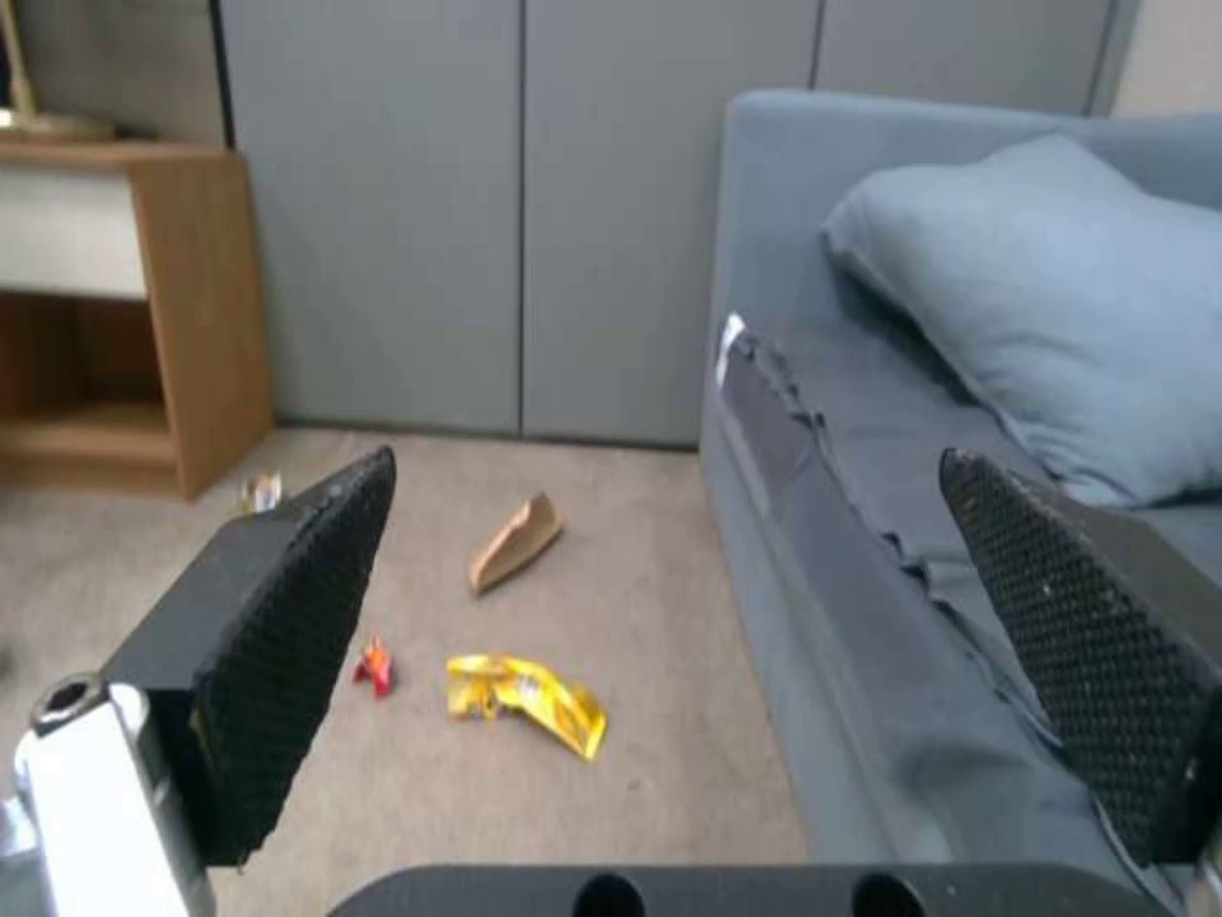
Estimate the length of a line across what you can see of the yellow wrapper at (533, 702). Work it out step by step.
Physical size ~ 19.3 cm
Edge pixels: (447, 672), (606, 727)
Size in pixels = sqrt((606 - 447)**2 + (727 - 672)**2) = 168 px
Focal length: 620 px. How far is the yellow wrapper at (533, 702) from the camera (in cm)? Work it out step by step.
Distance = focal length * physical size / size in pixels = 620 * 19.3 / 168 = 71.2 cm
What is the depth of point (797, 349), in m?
0.830
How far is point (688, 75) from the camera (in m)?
1.180
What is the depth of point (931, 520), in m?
0.455
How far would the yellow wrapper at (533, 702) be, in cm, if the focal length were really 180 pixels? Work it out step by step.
Distance = focal length * physical size / size in pixels = 180 * 19.3 / 168 = 20.7 cm
